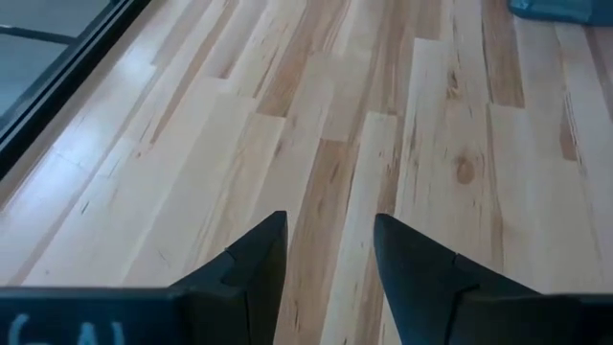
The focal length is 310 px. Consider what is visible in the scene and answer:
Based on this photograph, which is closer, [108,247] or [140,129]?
[108,247]

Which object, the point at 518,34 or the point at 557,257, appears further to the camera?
the point at 518,34

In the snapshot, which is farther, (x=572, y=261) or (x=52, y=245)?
(x=52, y=245)

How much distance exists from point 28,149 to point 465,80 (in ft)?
1.72

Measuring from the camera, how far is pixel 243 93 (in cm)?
38.2

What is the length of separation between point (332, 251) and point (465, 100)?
0.24m

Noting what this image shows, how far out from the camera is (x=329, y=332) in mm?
248

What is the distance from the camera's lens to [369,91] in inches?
14.79

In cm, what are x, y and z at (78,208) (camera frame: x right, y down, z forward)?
(-23.4, 3.3, 31.1)

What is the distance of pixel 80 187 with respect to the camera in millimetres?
323

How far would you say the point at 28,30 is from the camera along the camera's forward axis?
1940mm

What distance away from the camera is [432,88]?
1.231 ft

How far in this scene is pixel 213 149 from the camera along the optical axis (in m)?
0.34

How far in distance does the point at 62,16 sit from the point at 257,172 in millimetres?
2514

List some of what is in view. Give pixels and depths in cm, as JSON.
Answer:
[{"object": "wooden counter", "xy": [432, 114], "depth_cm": 35.5}]

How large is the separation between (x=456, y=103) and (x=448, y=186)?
0.11 m

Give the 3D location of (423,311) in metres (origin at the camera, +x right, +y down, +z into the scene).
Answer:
(0.027, 0.032, 0.073)

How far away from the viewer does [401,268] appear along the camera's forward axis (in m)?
0.09
